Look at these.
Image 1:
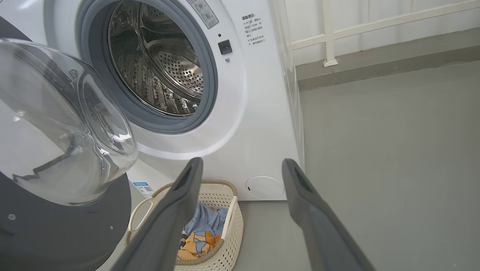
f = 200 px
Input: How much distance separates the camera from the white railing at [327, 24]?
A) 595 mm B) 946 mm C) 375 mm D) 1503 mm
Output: B
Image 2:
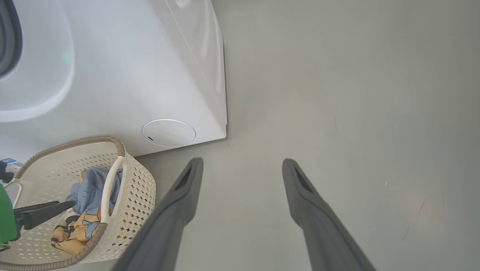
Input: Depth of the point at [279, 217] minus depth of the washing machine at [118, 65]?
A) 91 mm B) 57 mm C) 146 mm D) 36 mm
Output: A
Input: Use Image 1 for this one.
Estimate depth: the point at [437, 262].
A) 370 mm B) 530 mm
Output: A
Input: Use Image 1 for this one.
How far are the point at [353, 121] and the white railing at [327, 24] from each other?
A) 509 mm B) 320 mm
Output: A
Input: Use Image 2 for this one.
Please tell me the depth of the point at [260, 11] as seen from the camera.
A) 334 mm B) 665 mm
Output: B
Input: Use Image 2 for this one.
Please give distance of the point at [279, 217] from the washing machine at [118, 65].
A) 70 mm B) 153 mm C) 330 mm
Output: C
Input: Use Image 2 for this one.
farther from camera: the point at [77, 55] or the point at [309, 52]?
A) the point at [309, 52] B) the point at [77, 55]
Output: A
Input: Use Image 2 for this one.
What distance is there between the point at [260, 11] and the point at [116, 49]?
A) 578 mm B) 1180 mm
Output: A
